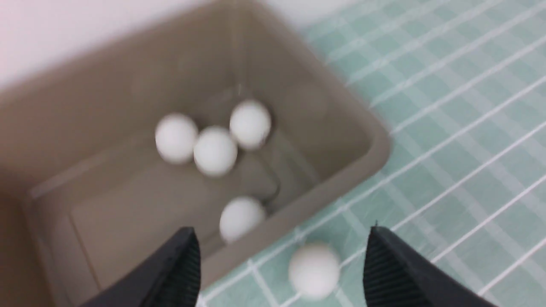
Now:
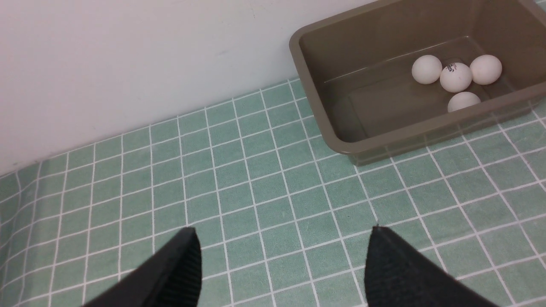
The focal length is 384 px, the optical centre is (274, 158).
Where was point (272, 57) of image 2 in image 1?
out of view
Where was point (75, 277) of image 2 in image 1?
out of view
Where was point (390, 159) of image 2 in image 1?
out of view
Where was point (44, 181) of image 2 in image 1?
out of view
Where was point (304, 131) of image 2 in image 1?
out of view
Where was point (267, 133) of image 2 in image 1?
out of view
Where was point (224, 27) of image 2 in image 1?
out of view
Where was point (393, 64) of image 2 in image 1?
[129, 133]
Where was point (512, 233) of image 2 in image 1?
out of view
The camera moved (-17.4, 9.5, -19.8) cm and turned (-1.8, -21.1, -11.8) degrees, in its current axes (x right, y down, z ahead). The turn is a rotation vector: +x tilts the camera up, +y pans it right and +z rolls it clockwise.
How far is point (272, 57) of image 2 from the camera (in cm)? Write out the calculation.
In image 1: out of view, so can't triangulate
Depth ≈ 58.9 cm
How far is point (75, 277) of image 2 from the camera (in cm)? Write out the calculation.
In image 1: out of view, so can't triangulate
Depth ≈ 52.2 cm
